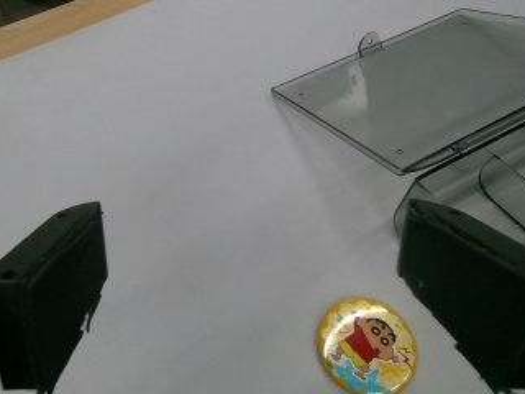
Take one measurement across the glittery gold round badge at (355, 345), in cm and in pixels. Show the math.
Real span ≈ 4.4 cm
Edges: (317, 345), (415, 345)
Apparent span = 415 - 317 = 98 px
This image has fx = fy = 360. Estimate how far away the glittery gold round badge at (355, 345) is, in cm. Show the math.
Depth = focal length * real span / apparent span = 360 * 4.4 / 98 = 16.2 cm
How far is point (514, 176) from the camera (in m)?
0.207
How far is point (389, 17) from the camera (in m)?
0.297
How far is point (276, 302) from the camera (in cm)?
18.3
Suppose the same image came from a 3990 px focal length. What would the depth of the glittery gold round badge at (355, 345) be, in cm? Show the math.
Depth = focal length * real span / apparent span = 3990 * 4.4 / 98 = 179.1 cm
